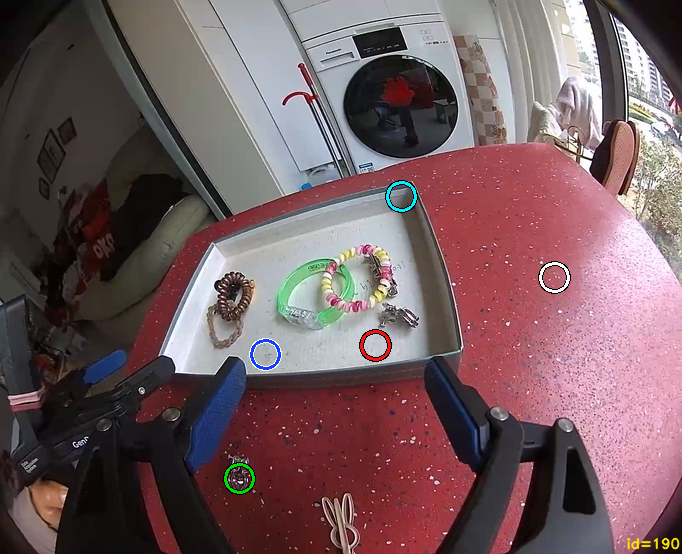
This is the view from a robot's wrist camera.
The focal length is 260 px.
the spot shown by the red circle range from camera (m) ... 0.200
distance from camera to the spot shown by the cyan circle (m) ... 0.286
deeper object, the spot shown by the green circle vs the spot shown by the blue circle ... spot shown by the blue circle
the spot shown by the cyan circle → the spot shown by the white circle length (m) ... 0.192
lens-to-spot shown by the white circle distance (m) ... 0.172
